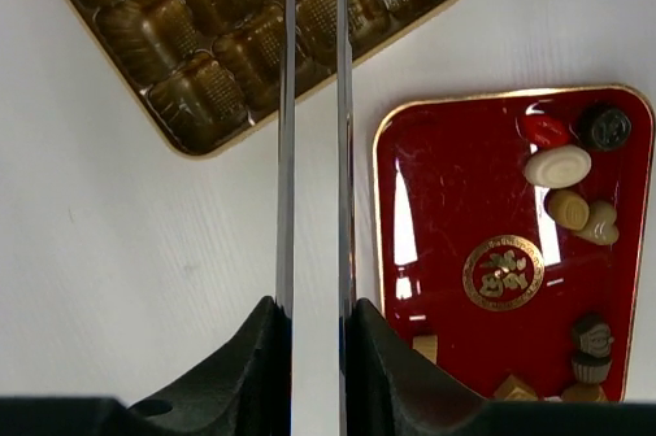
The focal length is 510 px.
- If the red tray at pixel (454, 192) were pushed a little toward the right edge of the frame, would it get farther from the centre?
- Yes.
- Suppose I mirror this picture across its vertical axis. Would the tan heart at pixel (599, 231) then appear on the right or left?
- Left.
